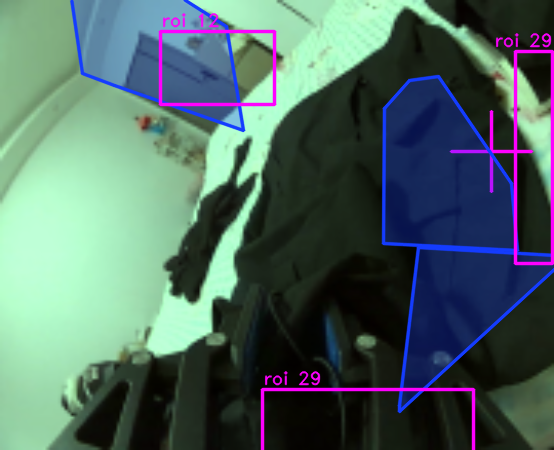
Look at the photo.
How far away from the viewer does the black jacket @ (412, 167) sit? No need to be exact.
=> 22 centimeters
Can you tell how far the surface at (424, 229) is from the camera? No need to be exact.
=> 19 centimeters
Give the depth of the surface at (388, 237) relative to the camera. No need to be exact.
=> 19 centimeters
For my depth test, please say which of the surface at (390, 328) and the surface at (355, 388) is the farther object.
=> The surface at (390, 328)
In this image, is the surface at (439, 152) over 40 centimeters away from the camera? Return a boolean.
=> False
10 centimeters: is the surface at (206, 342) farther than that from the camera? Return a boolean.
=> False
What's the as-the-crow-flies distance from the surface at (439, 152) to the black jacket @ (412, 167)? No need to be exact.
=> 3 centimeters
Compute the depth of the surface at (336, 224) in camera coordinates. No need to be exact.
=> 23 centimeters
